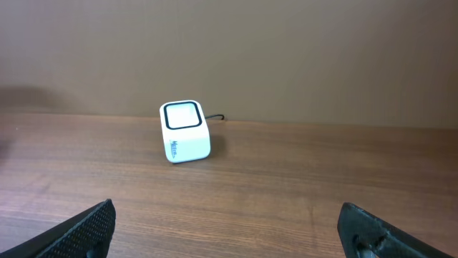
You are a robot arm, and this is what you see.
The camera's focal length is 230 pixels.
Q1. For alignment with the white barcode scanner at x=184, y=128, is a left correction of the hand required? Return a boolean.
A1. True

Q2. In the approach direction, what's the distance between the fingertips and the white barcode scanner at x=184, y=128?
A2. 34.2 centimeters

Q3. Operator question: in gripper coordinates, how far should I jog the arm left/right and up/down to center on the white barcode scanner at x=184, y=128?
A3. 8.4 centimeters to the left; 11.8 centimeters down

